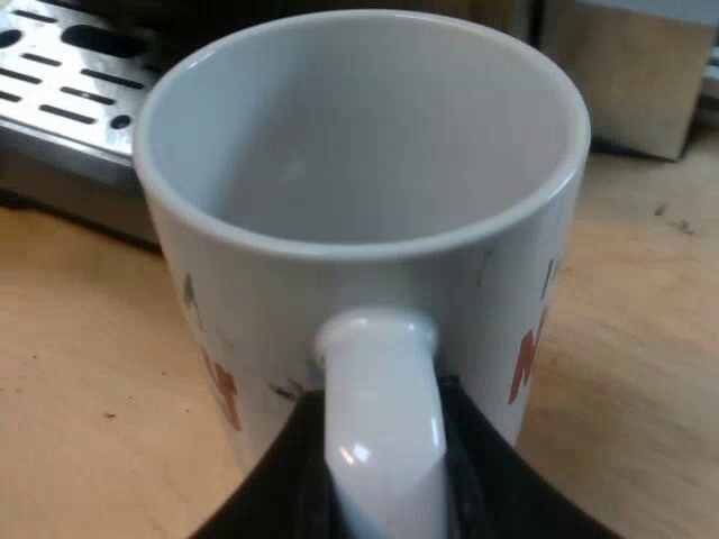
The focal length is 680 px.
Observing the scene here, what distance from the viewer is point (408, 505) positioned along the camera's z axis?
0.275 feet

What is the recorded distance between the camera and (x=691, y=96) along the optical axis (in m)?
0.33

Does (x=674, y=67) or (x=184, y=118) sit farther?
(x=674, y=67)

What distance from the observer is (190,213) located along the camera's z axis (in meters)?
0.11

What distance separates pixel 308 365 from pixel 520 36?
0.25m

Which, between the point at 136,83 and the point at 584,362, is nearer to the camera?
the point at 584,362

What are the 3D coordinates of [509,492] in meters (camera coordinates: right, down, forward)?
(0.015, 0.023, 0.076)

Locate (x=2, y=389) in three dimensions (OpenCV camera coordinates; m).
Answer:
(-0.165, 0.049, 0.312)

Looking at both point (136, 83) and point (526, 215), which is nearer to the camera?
point (526, 215)

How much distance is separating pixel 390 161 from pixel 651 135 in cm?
22.8

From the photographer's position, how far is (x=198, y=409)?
295 millimetres

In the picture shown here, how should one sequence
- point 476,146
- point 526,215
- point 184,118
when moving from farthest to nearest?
1. point 476,146
2. point 184,118
3. point 526,215

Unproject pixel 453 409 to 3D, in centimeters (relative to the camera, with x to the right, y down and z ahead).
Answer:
(1.2, 1.8, 9.5)

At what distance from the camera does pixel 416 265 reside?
101 millimetres

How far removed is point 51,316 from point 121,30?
0.16 m

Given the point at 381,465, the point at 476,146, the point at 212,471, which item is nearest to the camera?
the point at 381,465

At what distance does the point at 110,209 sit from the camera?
12.84 inches

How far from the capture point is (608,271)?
1.044ft

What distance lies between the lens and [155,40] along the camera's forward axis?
1.224 ft

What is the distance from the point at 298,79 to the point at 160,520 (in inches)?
7.46

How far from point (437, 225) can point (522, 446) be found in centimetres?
13.2

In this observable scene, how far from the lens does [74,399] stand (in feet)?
1.00

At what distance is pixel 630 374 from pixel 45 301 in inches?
10.81
